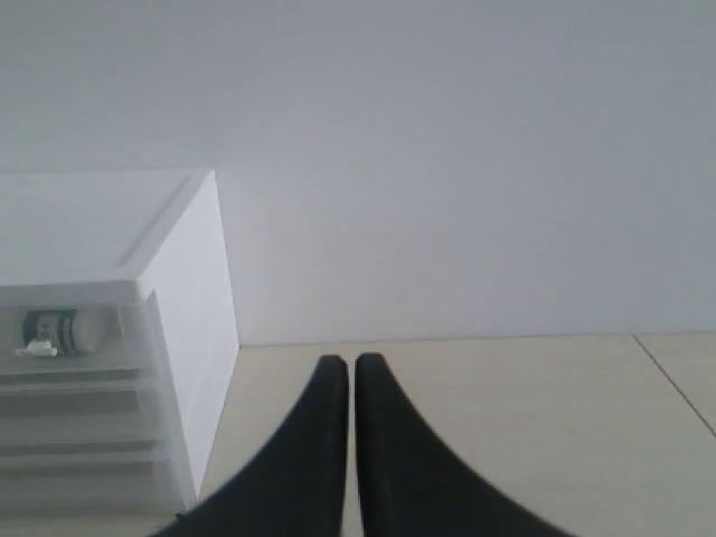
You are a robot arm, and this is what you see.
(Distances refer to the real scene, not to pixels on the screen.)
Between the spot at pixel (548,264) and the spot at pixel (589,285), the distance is 6cm.
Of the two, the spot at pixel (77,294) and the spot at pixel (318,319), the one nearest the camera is the spot at pixel (77,294).
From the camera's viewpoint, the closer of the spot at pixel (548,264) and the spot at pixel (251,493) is the spot at pixel (251,493).
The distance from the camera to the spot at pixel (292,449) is 8cm.
